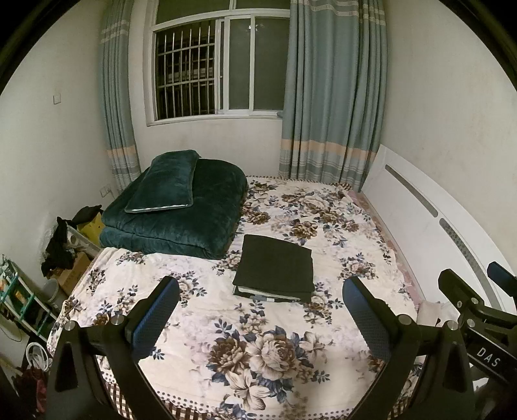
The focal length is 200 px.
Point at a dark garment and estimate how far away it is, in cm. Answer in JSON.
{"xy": [275, 268], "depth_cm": 60.7}
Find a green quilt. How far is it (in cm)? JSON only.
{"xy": [181, 210], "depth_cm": 77.1}
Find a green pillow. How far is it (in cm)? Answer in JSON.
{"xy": [165, 181], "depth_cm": 84.6}
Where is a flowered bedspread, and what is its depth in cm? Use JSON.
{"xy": [268, 352], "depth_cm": 45.0}
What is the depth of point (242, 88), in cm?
119.1
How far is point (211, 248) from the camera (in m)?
0.708
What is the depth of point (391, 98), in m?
0.907
